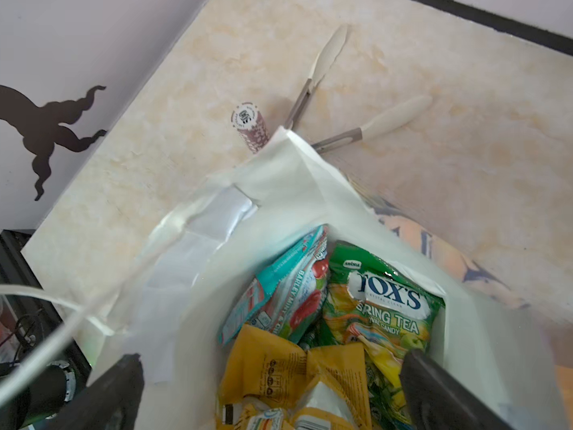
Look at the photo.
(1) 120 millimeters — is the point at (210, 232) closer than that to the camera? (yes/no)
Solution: No.
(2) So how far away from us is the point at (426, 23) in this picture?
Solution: I'd say 394 millimeters.
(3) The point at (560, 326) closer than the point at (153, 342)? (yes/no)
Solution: No.
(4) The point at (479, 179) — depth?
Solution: That's 335 millimeters.
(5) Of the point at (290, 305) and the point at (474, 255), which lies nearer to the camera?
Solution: The point at (290, 305) is closest.
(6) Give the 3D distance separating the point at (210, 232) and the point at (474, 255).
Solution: approx 304 millimeters
